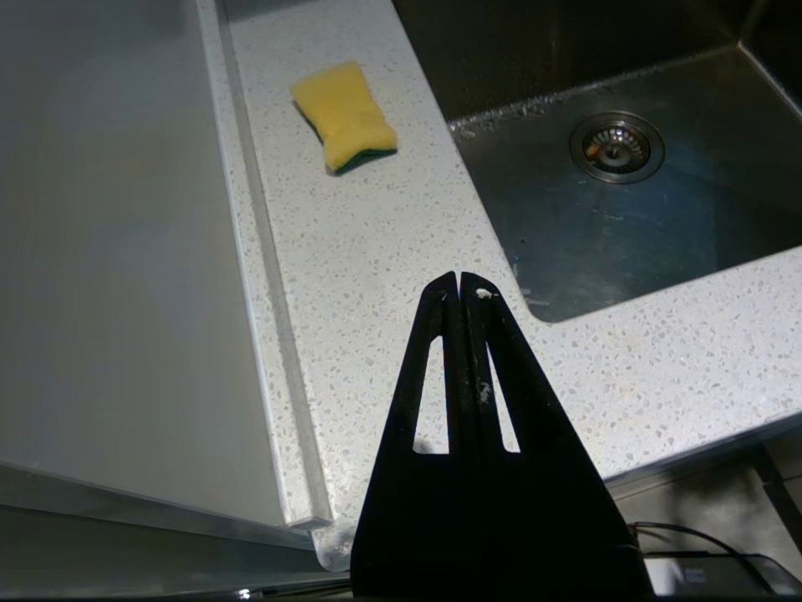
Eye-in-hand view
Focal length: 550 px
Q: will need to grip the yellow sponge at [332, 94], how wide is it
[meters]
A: 0.048 meters
